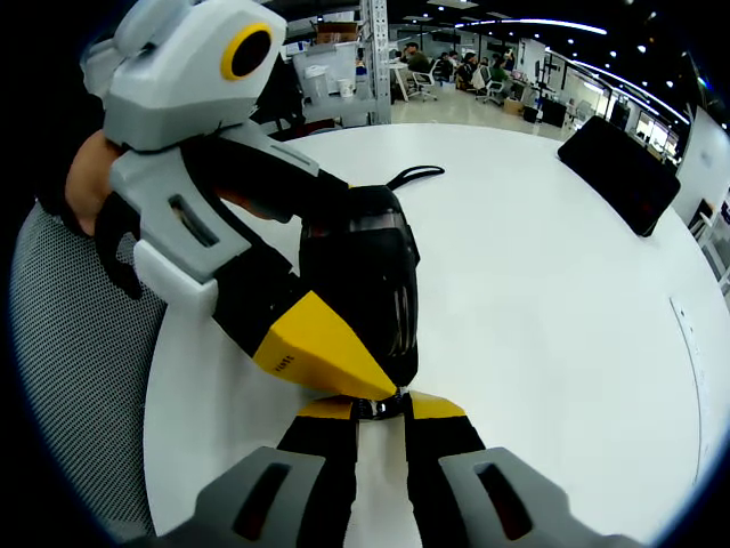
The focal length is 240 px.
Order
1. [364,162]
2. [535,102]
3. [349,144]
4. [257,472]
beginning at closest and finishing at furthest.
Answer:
[257,472]
[364,162]
[349,144]
[535,102]

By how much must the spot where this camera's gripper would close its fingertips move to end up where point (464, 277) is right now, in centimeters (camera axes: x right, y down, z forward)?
(6.1, -6.3, 4.1)

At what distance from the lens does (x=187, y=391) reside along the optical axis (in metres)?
0.123

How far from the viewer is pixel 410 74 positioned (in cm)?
304.4

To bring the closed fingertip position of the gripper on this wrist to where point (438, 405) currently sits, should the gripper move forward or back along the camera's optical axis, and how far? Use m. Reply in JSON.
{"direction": "back", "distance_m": 0.038}

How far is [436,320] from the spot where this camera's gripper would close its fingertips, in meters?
0.056

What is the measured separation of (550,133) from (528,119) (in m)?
0.513

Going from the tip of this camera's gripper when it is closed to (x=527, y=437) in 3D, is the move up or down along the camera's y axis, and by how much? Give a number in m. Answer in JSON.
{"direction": "down", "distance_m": 0.028}

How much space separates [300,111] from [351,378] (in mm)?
963

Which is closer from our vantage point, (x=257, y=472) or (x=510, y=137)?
(x=257, y=472)

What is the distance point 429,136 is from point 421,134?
0.016 metres

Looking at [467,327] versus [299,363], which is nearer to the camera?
[299,363]

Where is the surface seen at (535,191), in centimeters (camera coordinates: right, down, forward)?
(19.9, -11.0, 23.6)

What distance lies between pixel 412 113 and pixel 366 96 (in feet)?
8.764

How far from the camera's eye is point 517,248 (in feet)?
0.593

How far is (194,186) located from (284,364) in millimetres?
71

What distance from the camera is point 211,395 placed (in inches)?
4.82

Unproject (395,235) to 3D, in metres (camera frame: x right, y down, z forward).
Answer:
(0.007, -0.015, 0.081)

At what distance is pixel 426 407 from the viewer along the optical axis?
0.088 m

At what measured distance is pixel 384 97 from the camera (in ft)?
2.277

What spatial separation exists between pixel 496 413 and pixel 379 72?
0.955 meters

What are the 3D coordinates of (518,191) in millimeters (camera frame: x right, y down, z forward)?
(169, -104, 234)

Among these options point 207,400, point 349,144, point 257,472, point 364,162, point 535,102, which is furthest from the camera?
point 535,102

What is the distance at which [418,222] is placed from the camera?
0.676 feet

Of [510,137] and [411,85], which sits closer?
[510,137]

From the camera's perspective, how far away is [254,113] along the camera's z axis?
695 millimetres

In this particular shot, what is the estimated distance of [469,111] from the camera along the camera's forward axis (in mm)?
2970
